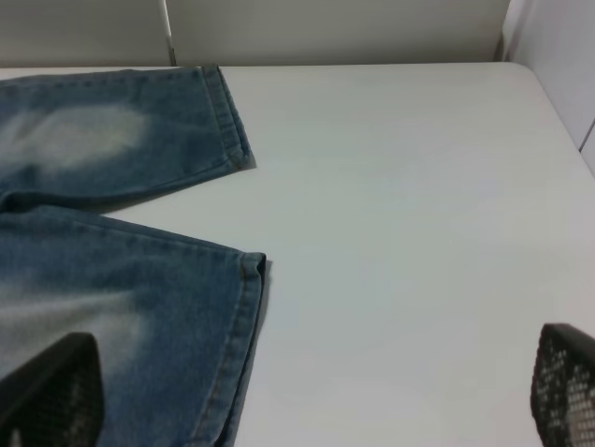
Operator: Can you tell how far pixel (x=255, y=256) is from the camera?
A. 139.9 cm B. 27.9 cm C. 47.7 cm D. 81.7 cm
Robot: C
Operator: How far is pixel (x=98, y=258) from pixel (x=239, y=57)?
A. 32.9 cm B. 71.0 cm C. 15.2 cm
Robot: A
Operator: Looking at this photo, what's the depth of pixel (x=124, y=376)?
A. 10.7 cm B. 5.4 cm C. 20.9 cm D. 41.2 cm
Robot: D
Operator: Which object lies further away from the lens, pixel (x=377, y=432) or pixel (x=38, y=108)?
A. pixel (x=38, y=108) B. pixel (x=377, y=432)
Robot: A
Operator: Tell me how far into the scene pixel (x=239, y=57) sits, measured from the camera.
A. 32.3 cm B. 69.5 cm
Robot: B
Operator: For the log: distance between pixel (x=377, y=432) and pixel (x=38, y=108)?
A. 22.4 cm B. 48.2 cm
Robot: B
